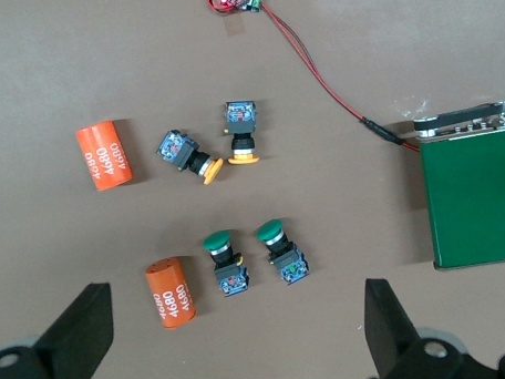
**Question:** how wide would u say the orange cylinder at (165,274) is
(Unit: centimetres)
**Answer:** 4.2 centimetres

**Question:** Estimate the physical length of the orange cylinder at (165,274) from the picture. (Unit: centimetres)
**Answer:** 8.6 centimetres

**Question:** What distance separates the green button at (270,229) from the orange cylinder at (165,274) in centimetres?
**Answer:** 14.6 centimetres

